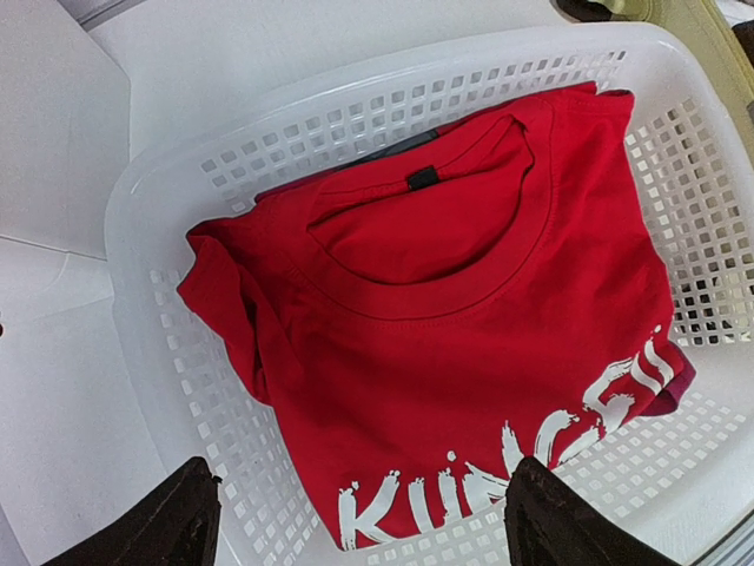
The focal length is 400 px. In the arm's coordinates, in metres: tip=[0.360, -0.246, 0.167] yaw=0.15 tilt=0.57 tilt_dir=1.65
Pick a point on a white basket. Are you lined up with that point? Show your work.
White basket: pixel (653, 476)
Where the gripper would land: (355, 403)
Error right in the image ≈ 0.166 m
Error up in the image ≈ -0.051 m
Image right, in the arm's axes = (cos(yaw), sin(yaw)) = (cos(0.15), sin(0.15)) = (0.989, 0.149)
Image up, in the arm's axes = (-sin(yaw), cos(yaw)) = (-0.149, 0.989)
Move = error right * image right + error up * image up = 0.166 * (0.989, 0.149) + (-0.051) * (-0.149, 0.989) = (0.172, -0.026) m
Target = tip + move = (0.360, -0.246) + (0.172, -0.026) = (0.532, -0.272) m
Length of the move = sqrt(0.172^2 + (-0.026)^2) = 0.174 m
Lined up (within 0.02 m)? 0.174 >= 0.02, so no
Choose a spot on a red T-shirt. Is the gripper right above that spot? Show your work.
Red T-shirt: pixel (454, 327)
Where the gripper would land: (355, 403)
Error right in the image ≈ 0.053 m
Error up in the image ≈ 0.041 m
Image right, in the arm's axes = (cos(yaw), sin(yaw)) = (cos(0.15), sin(0.15)) = (0.989, 0.149)
Image up, in the arm's axes = (-sin(yaw), cos(yaw)) = (-0.149, 0.989)
Move = error right * image right + error up * image up = 0.053 * (0.989, 0.149) + 0.041 * (-0.149, 0.989) = (0.046, 0.048) m
Target = tip + move = (0.360, -0.246) + (0.046, 0.048) = (0.406, -0.198) m
Length of the move = sqrt(0.046^2 + 0.048^2) = 0.066 m
Lined up (within 0.02 m)? 0.066 >= 0.02, so no
